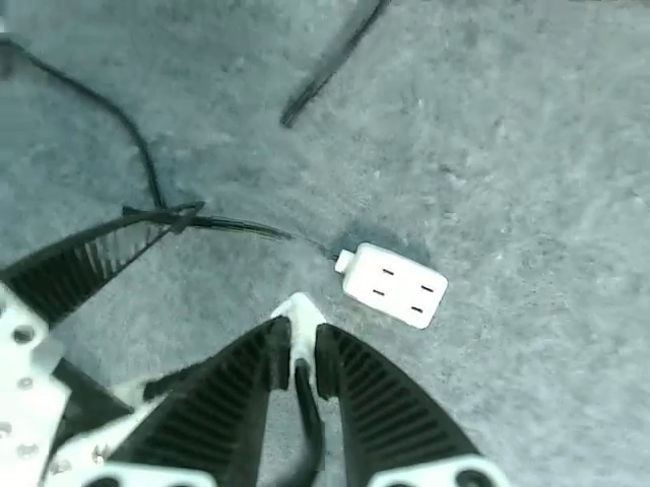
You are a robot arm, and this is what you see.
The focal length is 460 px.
<question>what is distance between the point at (127, 167) and the white outlet socket located at (392, 286)
No need to be exact.</question>
<answer>about 6 inches</answer>
<question>Could you estimate how far the white outlet socket located at (392, 286) is from the camera? No need to be exact.</question>
<answer>about 9 inches</answer>
<question>At what distance from the camera does the point at (549, 128) appear? No need to be exact.</question>
<answer>about 9 inches</answer>
